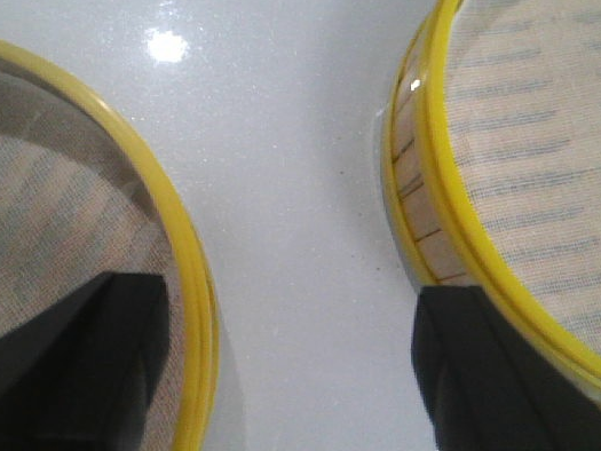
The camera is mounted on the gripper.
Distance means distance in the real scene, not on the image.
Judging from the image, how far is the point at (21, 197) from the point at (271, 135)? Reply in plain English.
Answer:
Looks like 10.7 cm.
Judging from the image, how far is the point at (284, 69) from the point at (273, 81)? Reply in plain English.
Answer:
Looks like 0.9 cm.
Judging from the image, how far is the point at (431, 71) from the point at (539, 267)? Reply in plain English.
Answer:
Looks like 8.9 cm.
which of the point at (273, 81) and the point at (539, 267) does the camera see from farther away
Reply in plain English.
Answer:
The point at (273, 81) is further away.
